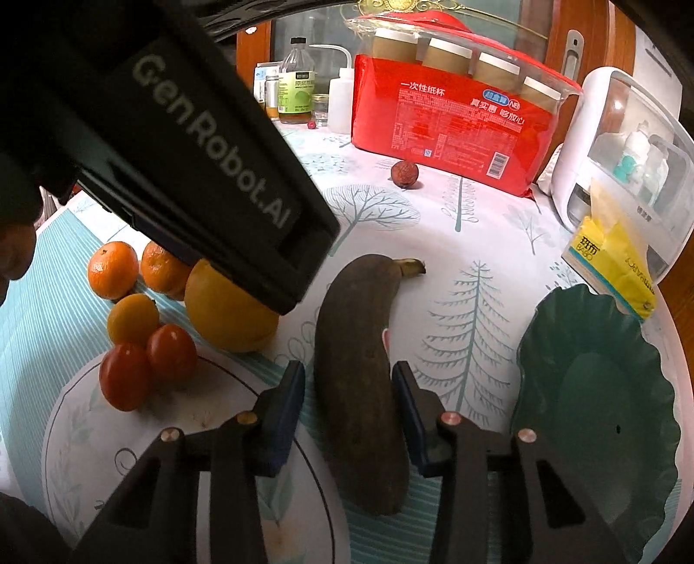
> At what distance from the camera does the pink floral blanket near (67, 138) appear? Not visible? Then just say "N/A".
N/A
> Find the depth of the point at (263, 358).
~0.133 meters.
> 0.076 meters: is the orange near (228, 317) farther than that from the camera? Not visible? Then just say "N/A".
Yes.
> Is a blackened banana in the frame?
Yes.
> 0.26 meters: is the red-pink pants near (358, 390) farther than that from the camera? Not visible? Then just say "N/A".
N/A
